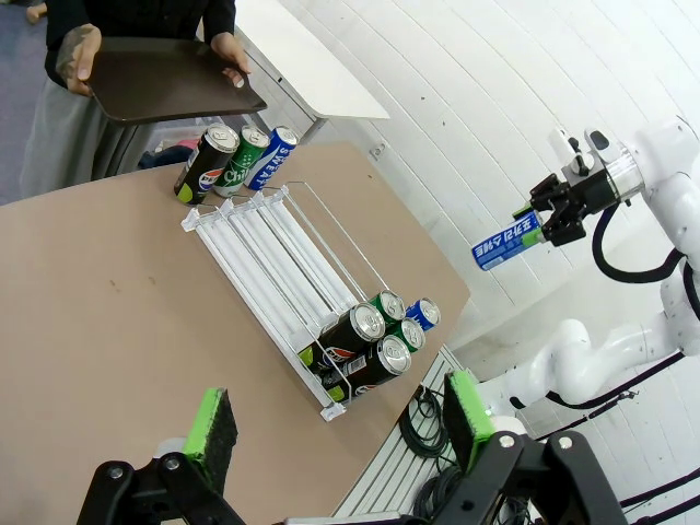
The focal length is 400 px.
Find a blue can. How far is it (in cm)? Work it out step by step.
Position in the image: (505, 240)
Opposite edges: (502, 230), (515, 255)
Apparent span = sqrt((515 - 502)^2 + (255 - 230)^2) = 28 px
Physical span: about 4.5 cm
Depth = focal length * physical span / apparent span = 400 * 4.5 / 28 = 64.3 cm
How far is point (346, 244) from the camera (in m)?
0.844
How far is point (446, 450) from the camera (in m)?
0.913
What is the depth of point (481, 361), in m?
2.231
